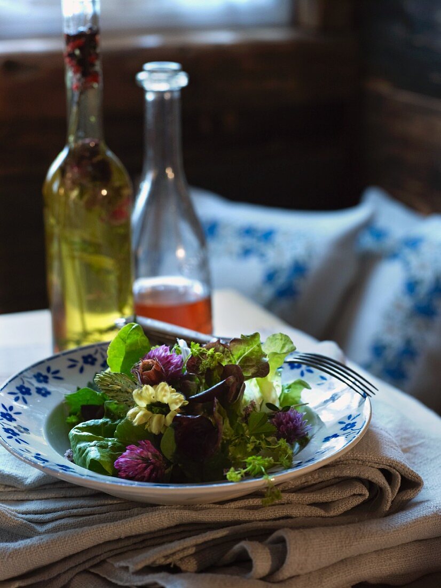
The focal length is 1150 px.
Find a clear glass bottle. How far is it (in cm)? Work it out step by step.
Position in the image: (167, 215)
Edges: (158, 62), (176, 323)
Span in pixels = sqrt((176 - 158)**2 + (323 - 62)**2) = 262 px
Physical span ~ 24.9 cm
Depth = focal length * physical span / span in pixels = 1150 * 24.9 / 262 = 109.3 cm
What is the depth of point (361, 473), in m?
0.778
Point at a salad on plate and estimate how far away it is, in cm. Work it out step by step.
Position in the image: (190, 411)
Edges: (67, 416), (308, 407)
Span in pixels = sqrt((308 - 67)**2 + (416 - 407)**2) = 241 px
Physical span ~ 15.9 cm
Depth = focal length * physical span / span in pixels = 1150 * 15.9 / 241 = 75.9 cm
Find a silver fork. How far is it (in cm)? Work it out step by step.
Position in the image: (296, 357)
Edges: (121, 319), (377, 388)
Span in pixels = sqrt((377 - 121)**2 + (388 - 319)**2) = 265 px
Physical span ~ 20.0 cm
Depth = focal length * physical span / span in pixels = 1150 * 20.0 / 265 = 86.8 cm
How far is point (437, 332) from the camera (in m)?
1.440
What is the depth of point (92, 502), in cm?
77.1
